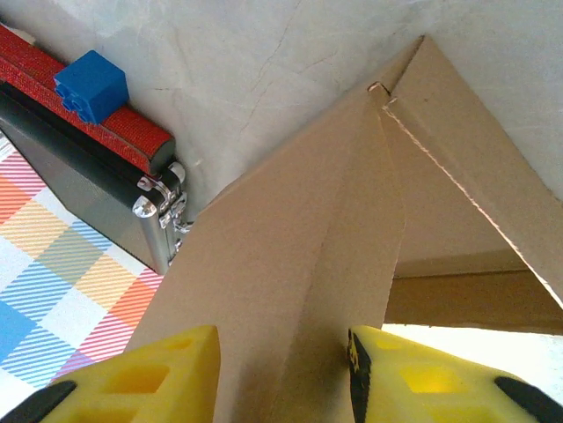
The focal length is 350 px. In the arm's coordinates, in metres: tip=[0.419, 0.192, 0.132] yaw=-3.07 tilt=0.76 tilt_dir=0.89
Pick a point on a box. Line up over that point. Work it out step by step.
Box: pixel (294, 256)
Where the gripper would land: (282, 343)
Error right in the image ≈ -0.010 m, after correcting for the viewing angle (in raw pixels, the point is right of the landing spot)
Error up in the image ≈ 0.000 m
Image right, in the arm's axes = (cos(yaw), sin(yaw)) = (cos(-3.07), sin(-3.07)) = (-0.997, -0.072)
Image up, in the arm's axes = (-sin(yaw), cos(yaw)) = (0.072, -0.997)
Move = error right × image right + error up × image up = -0.010 × (-0.997, -0.072) + 0.000 × (0.072, -0.997) = (0.010, 0.001) m
Target = tip + move = (0.419, 0.192) + (0.010, 0.001) = (0.429, 0.193) m
Distance to move = √(0.010² + 0.001²) = 0.010 m
Lined up before the move (within 0.02 m)? 0.010 < 0.02, so yes
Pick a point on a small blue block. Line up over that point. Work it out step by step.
Small blue block: pixel (91, 84)
Where the gripper would land: (282, 343)
Error right in the image ≈ -0.227 m
Error up in the image ≈ -0.062 m, after correcting for the viewing angle (in raw pixels, the point is above the landing spot)
Image right, in the arm's axes = (cos(yaw), sin(yaw)) = (cos(-3.07), sin(-3.07)) = (-0.997, -0.072)
Image up, in the arm's axes = (-sin(yaw), cos(yaw)) = (0.072, -0.997)
Move = error right × image right + error up × image up = -0.227 × (-0.997, -0.072) + (-0.062) × (0.072, -0.997) = (0.222, 0.078) m
Target = tip + move = (0.419, 0.192) + (0.222, 0.078) = (0.641, 0.270) m
Distance to move = √(0.222² + 0.078²) = 0.235 m
Lined up before the move (within 0.02 m)? 0.235 ≥ 0.02, so no
